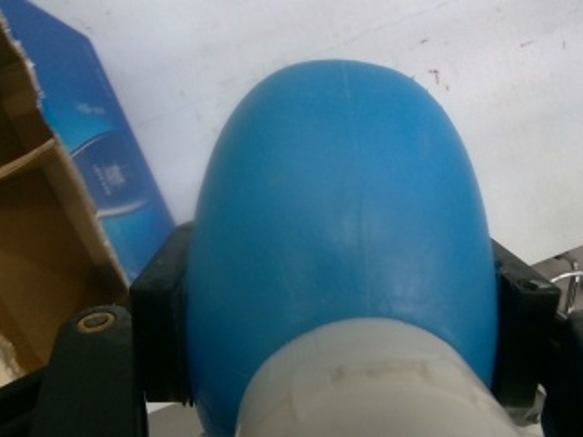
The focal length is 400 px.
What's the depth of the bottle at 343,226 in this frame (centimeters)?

6.8 centimeters

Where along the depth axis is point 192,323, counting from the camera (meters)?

0.074 meters

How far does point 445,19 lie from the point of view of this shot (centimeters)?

38.3 centimeters

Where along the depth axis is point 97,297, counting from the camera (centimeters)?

37.8 centimeters

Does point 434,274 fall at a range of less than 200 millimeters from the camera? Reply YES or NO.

YES

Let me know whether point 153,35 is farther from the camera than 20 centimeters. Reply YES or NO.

YES

